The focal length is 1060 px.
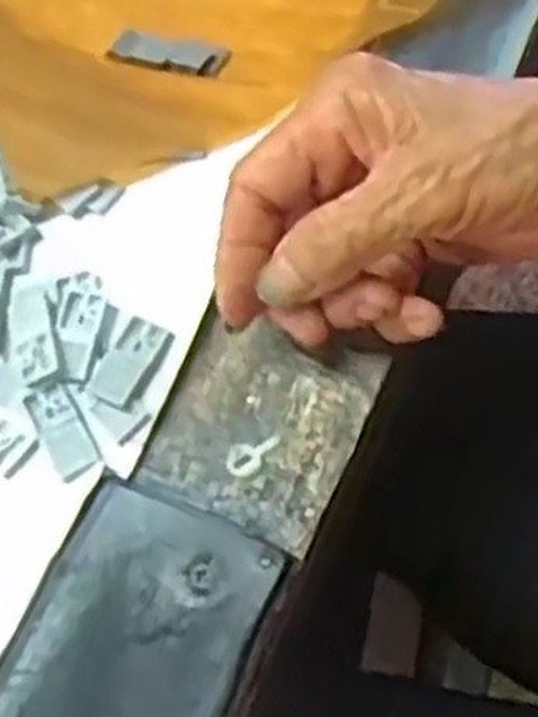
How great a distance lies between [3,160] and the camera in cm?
35.4

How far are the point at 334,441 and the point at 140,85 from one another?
15.1cm

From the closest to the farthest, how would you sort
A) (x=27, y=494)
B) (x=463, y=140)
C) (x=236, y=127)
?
(x=463, y=140), (x=27, y=494), (x=236, y=127)

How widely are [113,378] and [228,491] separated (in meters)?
0.05

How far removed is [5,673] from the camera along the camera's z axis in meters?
0.29

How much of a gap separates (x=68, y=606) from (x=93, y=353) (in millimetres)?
74

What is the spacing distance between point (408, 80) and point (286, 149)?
0.130ft

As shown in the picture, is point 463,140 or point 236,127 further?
point 236,127

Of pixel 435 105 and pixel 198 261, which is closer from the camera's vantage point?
pixel 435 105

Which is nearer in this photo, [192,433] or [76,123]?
[192,433]

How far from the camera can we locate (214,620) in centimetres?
28.9

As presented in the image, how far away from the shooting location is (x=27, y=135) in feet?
1.17

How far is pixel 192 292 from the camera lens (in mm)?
337

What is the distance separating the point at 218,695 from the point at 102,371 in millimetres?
99

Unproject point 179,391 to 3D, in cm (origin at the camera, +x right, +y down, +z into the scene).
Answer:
(-2.7, 0.9, 33.0)

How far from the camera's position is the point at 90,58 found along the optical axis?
1.269 feet

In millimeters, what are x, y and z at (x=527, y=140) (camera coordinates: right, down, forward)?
(67, -57, 268)

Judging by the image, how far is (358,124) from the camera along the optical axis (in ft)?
0.93

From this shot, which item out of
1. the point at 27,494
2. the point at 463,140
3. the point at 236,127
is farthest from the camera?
the point at 236,127

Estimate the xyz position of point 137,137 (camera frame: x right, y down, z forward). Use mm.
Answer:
(-45, -76, 361)

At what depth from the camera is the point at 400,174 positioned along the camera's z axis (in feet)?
0.89

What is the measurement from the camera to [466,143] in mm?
270

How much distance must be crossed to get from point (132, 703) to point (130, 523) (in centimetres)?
4.6
